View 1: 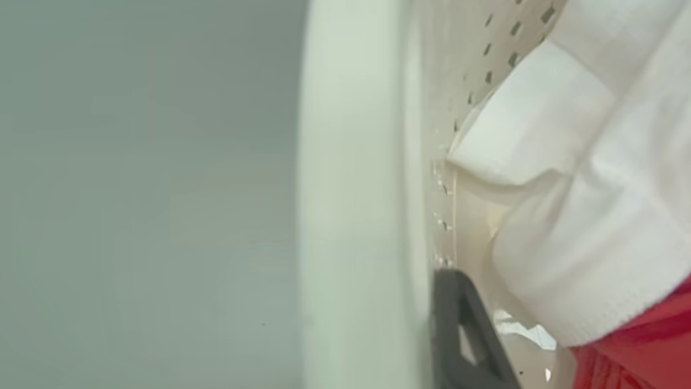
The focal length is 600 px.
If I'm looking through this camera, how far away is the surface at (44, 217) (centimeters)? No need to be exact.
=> 27 cm
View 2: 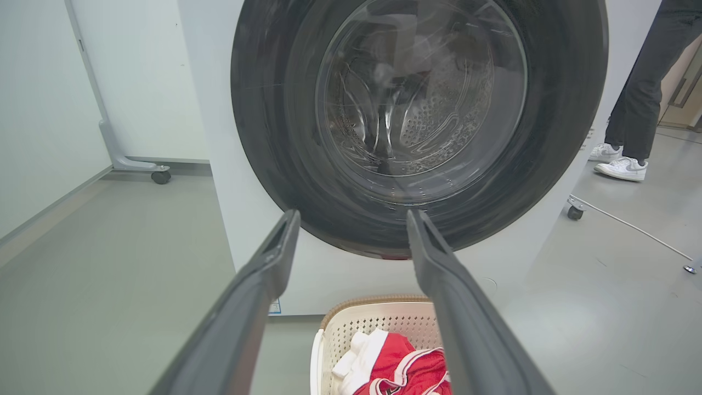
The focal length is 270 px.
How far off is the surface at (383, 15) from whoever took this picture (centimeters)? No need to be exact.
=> 32 cm
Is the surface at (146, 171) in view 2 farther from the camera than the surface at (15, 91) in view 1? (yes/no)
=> Yes
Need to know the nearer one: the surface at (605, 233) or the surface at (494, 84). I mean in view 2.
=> The surface at (494, 84)
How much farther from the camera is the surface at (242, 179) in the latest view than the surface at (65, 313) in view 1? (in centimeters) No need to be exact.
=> 15 cm
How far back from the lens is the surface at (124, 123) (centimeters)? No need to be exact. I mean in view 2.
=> 106 cm
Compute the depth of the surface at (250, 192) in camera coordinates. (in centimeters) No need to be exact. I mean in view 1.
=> 26 cm
